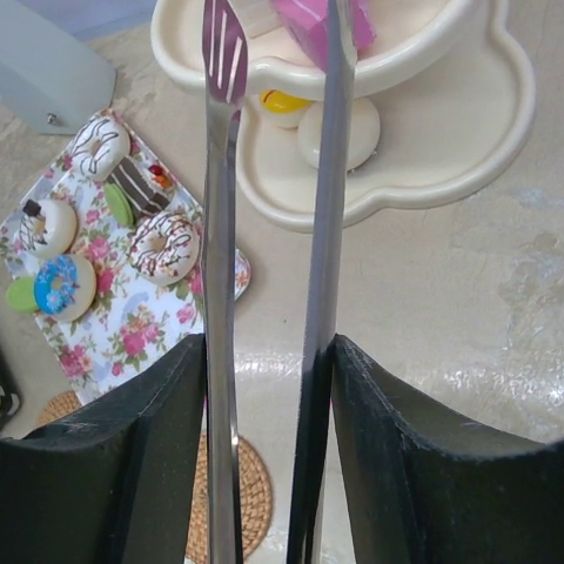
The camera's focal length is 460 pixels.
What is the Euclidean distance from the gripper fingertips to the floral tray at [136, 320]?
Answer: approximately 32.8 cm
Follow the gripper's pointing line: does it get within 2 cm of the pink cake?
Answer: no
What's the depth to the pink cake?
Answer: approximately 23.5 cm
